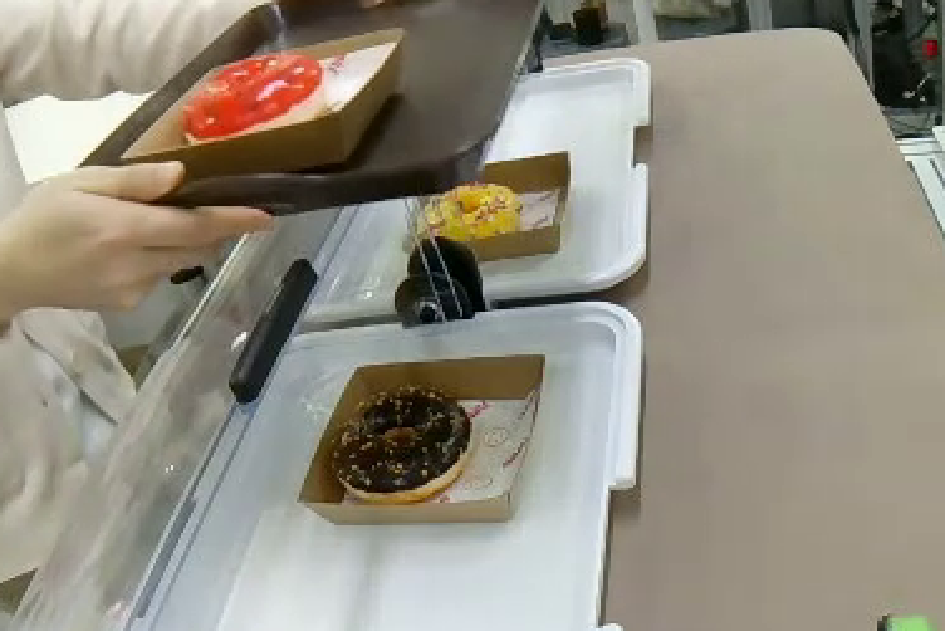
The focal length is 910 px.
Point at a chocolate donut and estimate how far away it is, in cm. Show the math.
Location: (403, 446)
Endpoints: (338, 444), (471, 444)
Size in pixels = 471 - 338 = 133 px
Physical size ~ 8.8 cm
Distance = focal length * physical size / size in pixels = 910 * 8.8 / 133 = 60.2 cm
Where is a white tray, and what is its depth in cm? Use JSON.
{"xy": [581, 111], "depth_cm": 95.1}
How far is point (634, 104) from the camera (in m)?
0.907
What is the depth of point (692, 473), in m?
0.552
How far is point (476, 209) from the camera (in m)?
0.787
